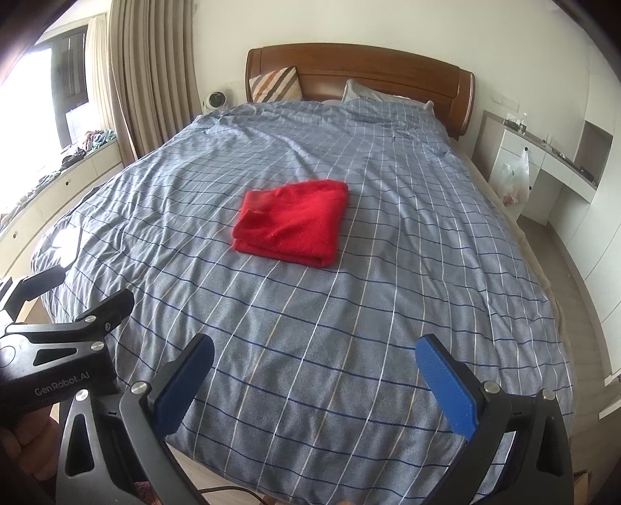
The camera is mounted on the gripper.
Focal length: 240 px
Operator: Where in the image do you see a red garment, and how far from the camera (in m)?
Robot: [293, 223], 0.397 metres
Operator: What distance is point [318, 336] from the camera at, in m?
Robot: about 0.290 metres
